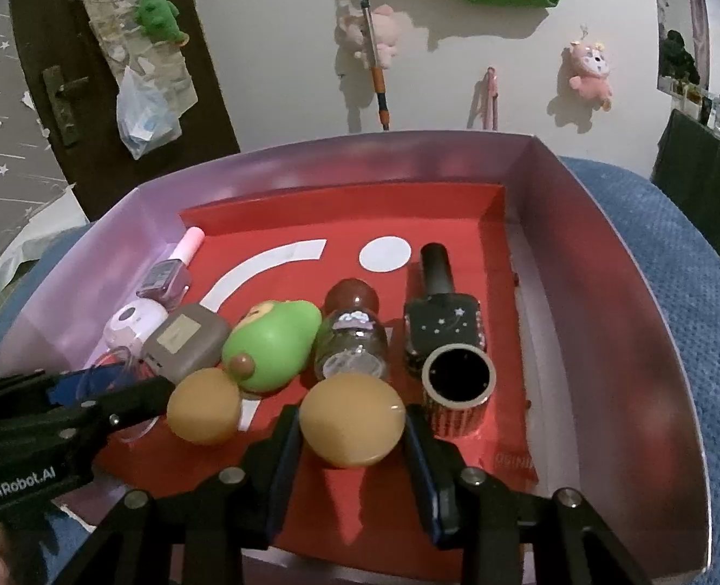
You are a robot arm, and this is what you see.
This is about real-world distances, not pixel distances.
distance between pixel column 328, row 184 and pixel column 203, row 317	0.12m
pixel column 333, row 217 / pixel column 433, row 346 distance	0.14m
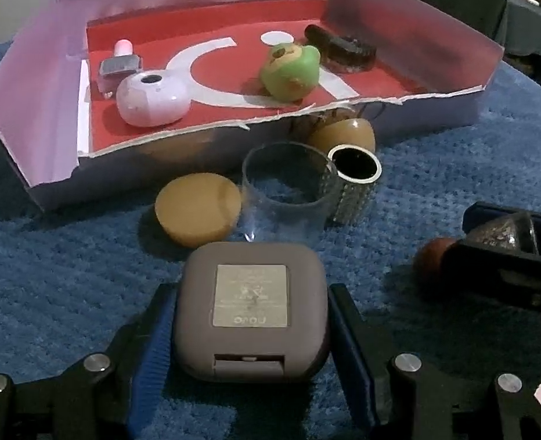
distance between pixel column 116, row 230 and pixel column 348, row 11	0.34m
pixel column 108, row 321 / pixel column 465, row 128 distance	0.26m
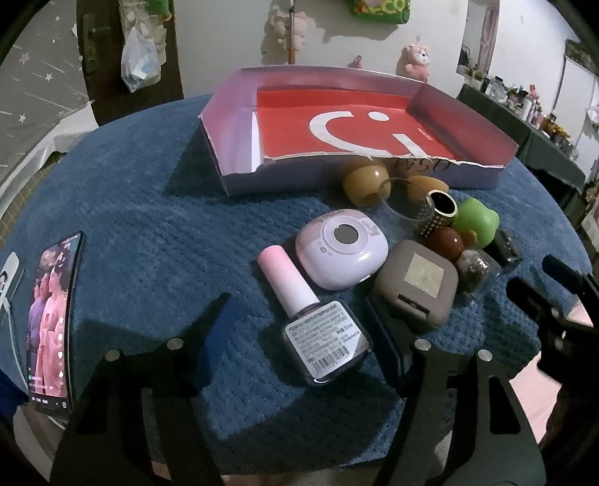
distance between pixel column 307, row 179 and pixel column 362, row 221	0.05m
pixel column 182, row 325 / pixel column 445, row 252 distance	0.17m
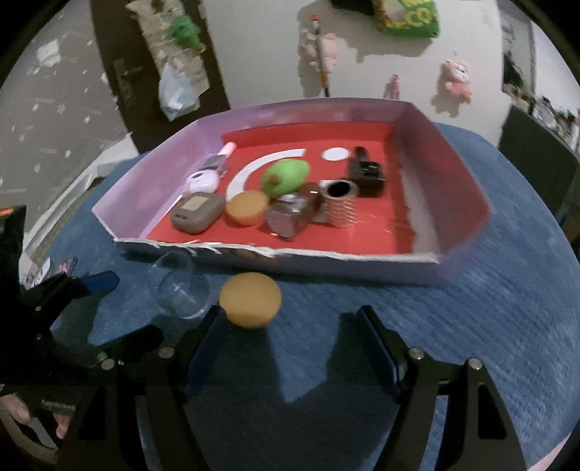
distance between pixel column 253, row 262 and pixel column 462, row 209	0.14m
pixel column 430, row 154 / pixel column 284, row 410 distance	0.23m
